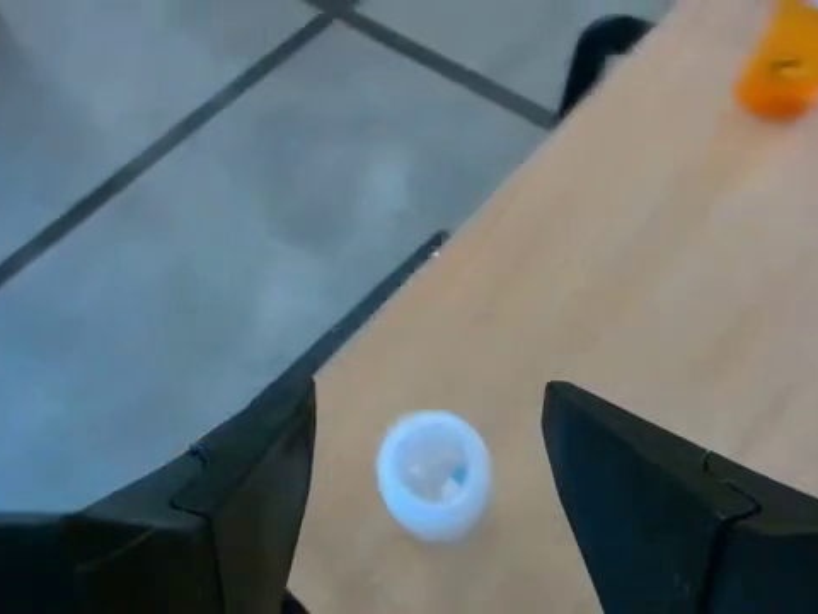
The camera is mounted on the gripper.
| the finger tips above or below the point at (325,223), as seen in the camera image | below |
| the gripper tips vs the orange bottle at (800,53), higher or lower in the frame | lower |
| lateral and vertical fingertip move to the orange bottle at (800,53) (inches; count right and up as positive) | [7.2, 3.2] |
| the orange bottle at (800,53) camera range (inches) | 10.2 |
